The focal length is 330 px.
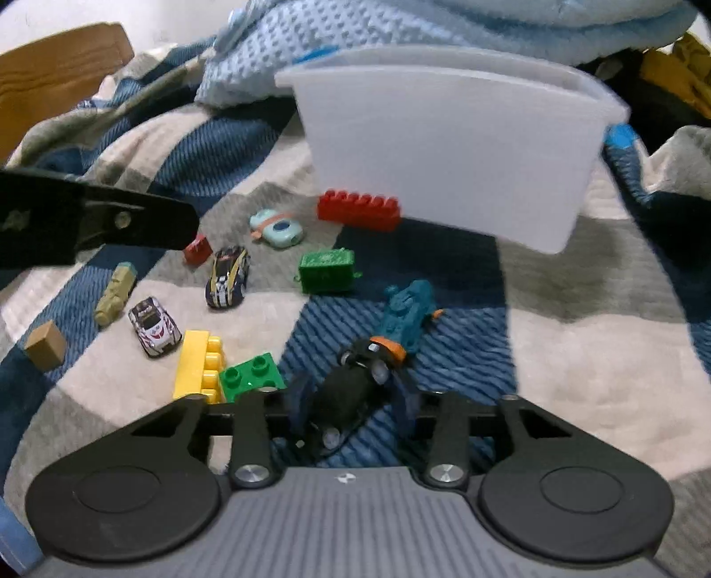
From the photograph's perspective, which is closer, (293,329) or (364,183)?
(293,329)

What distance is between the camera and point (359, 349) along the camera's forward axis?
0.15 m

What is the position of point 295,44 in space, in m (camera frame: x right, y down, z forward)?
(-0.073, -0.335, 0.339)

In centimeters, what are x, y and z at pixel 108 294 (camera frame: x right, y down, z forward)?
(-21.0, -0.3, 23.1)

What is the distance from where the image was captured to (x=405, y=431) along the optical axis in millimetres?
97

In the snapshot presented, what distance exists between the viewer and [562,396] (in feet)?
0.46

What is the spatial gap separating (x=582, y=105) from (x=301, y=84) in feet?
0.66

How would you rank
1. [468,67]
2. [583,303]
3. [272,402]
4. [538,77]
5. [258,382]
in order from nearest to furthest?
1. [272,402]
2. [258,382]
3. [583,303]
4. [538,77]
5. [468,67]

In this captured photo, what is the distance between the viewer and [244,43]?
35.8 centimetres

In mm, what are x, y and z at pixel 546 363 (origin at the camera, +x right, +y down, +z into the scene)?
(110, 37, 160)

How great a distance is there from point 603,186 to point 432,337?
308 millimetres

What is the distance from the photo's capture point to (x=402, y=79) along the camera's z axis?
0.600ft

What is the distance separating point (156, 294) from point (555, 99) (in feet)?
1.07

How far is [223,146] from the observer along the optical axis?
37.9cm

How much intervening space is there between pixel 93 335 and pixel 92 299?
0.183 feet

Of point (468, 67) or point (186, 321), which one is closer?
point (186, 321)

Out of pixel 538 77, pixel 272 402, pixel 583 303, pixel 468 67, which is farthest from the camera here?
pixel 468 67

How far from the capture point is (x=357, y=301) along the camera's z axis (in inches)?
8.59

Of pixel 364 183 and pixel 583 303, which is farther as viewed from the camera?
pixel 364 183

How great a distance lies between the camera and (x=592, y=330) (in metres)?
0.18

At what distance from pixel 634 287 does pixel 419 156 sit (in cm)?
20.7

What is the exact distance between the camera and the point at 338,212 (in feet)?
0.94

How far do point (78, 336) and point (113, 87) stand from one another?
2.168ft
